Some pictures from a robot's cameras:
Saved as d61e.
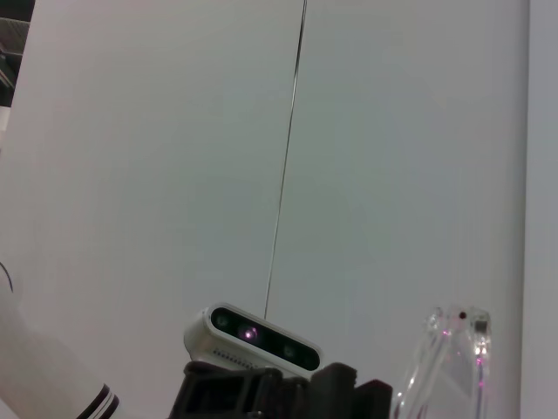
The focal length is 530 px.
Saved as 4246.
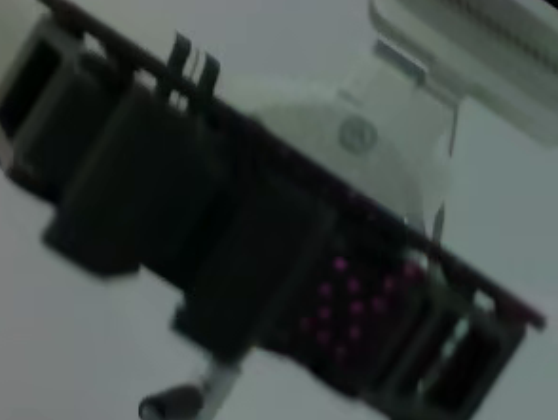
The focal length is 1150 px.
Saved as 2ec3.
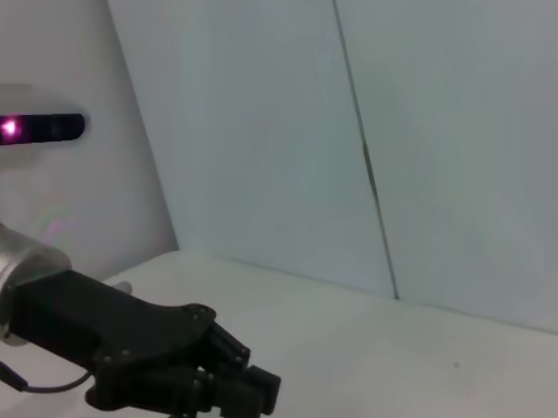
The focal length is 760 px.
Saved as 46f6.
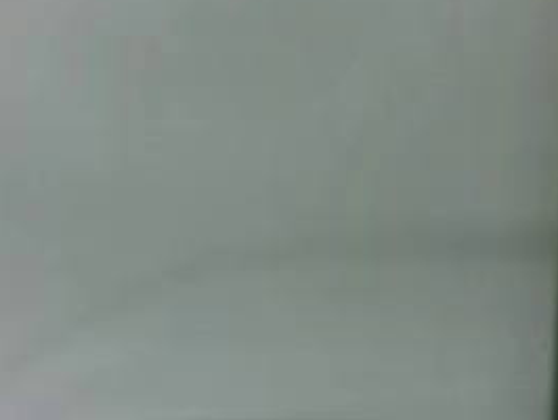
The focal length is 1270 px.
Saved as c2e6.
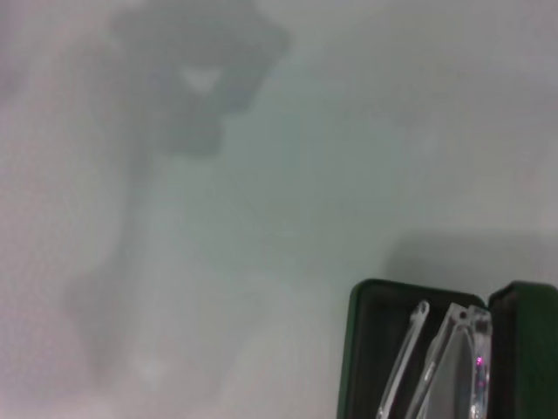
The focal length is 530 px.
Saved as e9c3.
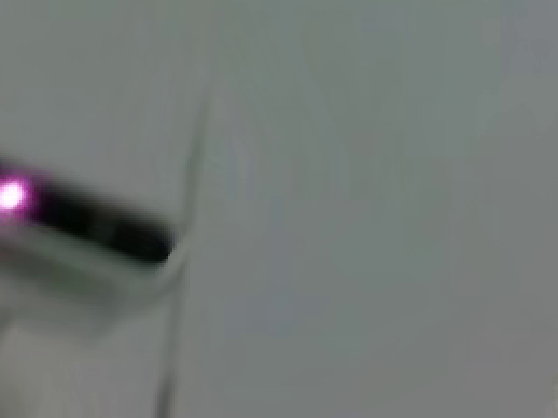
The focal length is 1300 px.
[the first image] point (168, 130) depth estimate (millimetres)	837
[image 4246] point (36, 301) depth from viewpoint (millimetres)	761
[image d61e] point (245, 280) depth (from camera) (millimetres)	787
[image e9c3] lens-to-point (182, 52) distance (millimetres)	779
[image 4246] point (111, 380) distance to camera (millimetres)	764
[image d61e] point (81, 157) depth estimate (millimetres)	830
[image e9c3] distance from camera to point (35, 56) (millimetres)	777
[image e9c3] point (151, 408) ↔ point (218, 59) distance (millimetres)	210
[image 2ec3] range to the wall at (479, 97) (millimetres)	567
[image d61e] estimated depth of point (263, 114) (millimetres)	837
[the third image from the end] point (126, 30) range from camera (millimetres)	250
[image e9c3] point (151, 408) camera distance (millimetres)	771
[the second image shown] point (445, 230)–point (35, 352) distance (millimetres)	278
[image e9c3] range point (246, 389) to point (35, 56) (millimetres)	234
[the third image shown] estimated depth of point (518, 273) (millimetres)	602
